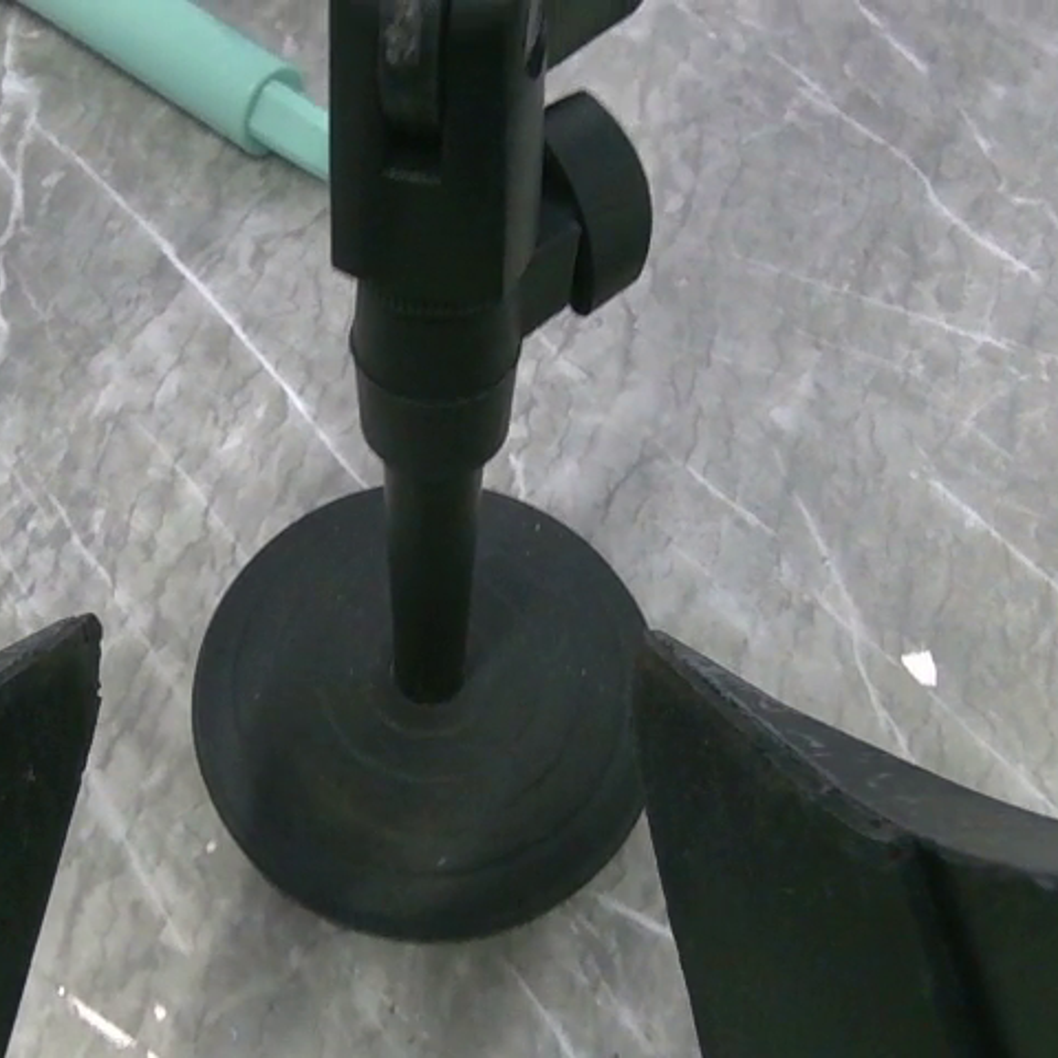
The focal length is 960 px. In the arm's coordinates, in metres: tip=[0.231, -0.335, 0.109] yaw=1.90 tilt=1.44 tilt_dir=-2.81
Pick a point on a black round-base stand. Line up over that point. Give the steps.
Black round-base stand: at (426, 816)
Spot straight below the gripper: (380, 790)
Gap right in the picture ≈ 0.011 m
Gap up in the picture ≈ -0.005 m
Picture right, in the arm's axes = (cos(yaw), sin(yaw)) = (cos(1.90), sin(1.90)) = (-0.323, 0.946)
Picture up, in the arm's axes = (-sin(yaw), cos(yaw)) = (-0.946, -0.323)
Move = gap right · picture right + gap up · picture up = 0.011 · (-0.323, 0.946) + (-0.005) · (-0.946, -0.323) = (0.001, 0.012) m
Goal = tip + move = (0.231, -0.335) + (0.001, 0.012) = (0.232, -0.323) m
Distance to move = √(0.001² + 0.012²) = 0.012 m
Lined up before the move (within 0.02 m)? 0.012 < 0.02, so yes
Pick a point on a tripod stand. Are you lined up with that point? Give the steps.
Tripod stand: at (426, 629)
Spot straight below the gripper: (380, 790)
Gap right in the picture ≈ 0.010 m
Gap up in the picture ≈ 0.021 m
Picture right, in the arm's axes = (cos(yaw), sin(yaw)) = (cos(1.90), sin(1.90)) = (-0.323, 0.946)
Picture up, in the arm's axes = (-sin(yaw), cos(yaw)) = (-0.946, -0.323)
Move = gap right · picture right + gap up · picture up = 0.010 · (-0.323, 0.946) + 0.021 · (-0.946, -0.323) = (-0.023, 0.003) m
Goal = tip + move = (0.231, -0.335) + (-0.023, 0.003) = (0.208, -0.332) m
Distance to move = √((-0.023)² + 0.003²) = 0.023 m
Lined up (within 0.02 m)? 0.023 ≥ 0.02, so no
